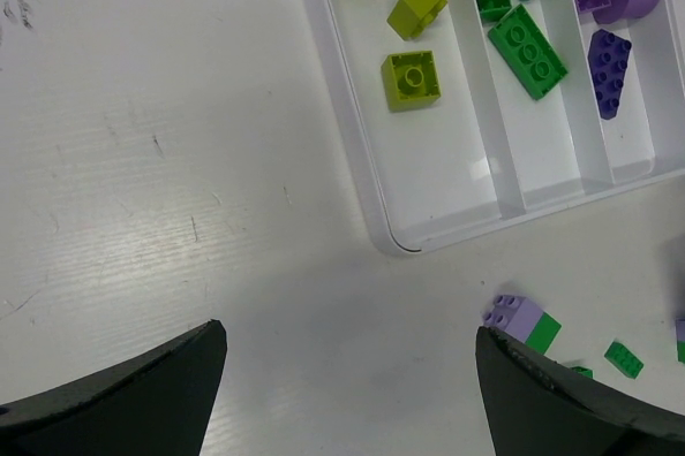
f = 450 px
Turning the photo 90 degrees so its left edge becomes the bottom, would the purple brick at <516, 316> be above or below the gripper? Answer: above
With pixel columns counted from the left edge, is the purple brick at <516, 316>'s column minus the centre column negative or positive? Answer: positive
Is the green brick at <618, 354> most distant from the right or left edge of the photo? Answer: left
